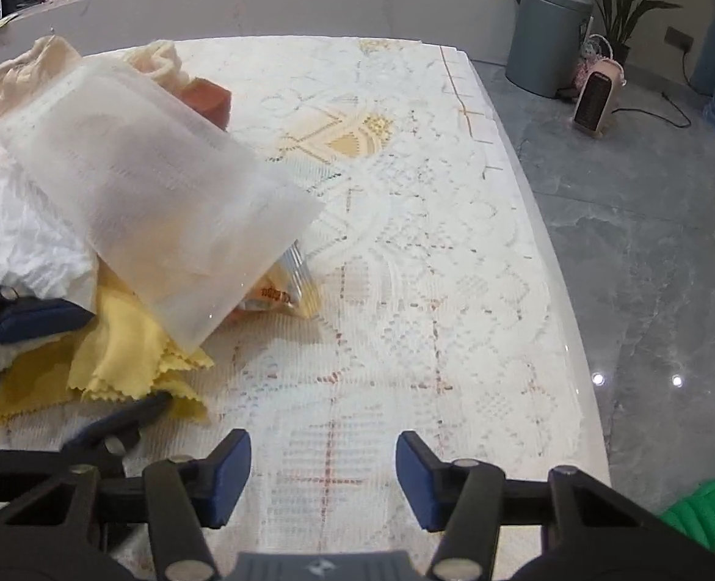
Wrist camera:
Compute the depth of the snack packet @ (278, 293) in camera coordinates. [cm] about 20.3 centimeters
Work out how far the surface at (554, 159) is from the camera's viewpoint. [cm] about 109.9 centimeters
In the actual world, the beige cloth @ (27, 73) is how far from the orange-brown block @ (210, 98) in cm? about 11.1 centimeters
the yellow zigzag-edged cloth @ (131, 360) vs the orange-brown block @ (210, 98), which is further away the orange-brown block
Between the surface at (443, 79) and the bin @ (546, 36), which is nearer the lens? the surface at (443, 79)
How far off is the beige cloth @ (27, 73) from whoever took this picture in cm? about 16.9 centimeters
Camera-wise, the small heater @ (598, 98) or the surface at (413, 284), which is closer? the surface at (413, 284)
